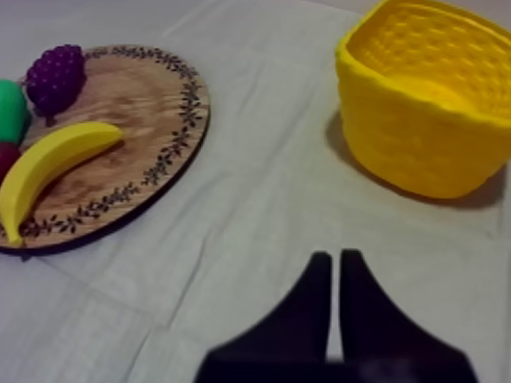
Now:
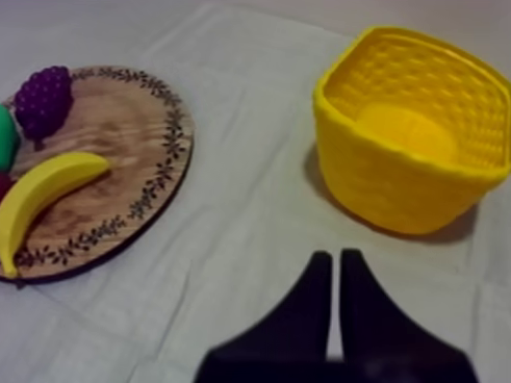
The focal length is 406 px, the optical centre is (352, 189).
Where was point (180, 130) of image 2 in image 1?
[197, 100]
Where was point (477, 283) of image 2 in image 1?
[510, 249]
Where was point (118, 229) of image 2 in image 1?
[130, 196]
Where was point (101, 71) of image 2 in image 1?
[115, 50]
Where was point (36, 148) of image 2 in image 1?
[48, 124]
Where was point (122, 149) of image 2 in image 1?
[136, 120]
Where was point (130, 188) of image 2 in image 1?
[144, 156]
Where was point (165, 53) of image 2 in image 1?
[181, 33]
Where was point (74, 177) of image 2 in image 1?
[86, 146]
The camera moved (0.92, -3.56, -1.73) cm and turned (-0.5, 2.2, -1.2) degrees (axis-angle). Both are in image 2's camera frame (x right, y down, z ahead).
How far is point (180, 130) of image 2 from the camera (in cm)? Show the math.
Same point in image 1: (197, 100)
Lens distortion: too large to triangulate
Depth by eye ≈ 39.5 cm
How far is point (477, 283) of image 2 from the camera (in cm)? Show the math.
Same point in image 1: (510, 249)
Lens distortion: too large to triangulate
Depth by eye ≈ 36.6 cm
